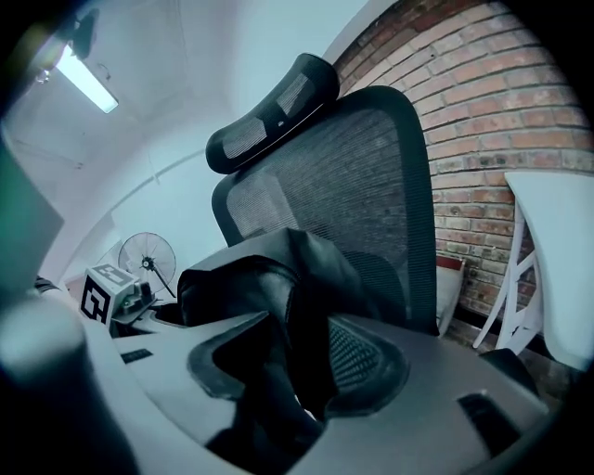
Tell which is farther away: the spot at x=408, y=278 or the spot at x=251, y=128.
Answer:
Seen from the camera, of the spot at x=408, y=278 and the spot at x=251, y=128 the further one is the spot at x=251, y=128.
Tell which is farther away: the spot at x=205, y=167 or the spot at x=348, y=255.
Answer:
Seen from the camera, of the spot at x=205, y=167 and the spot at x=348, y=255 the further one is the spot at x=205, y=167.
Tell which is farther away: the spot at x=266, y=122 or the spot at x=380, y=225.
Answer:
Seen from the camera, of the spot at x=266, y=122 and the spot at x=380, y=225 the further one is the spot at x=266, y=122.
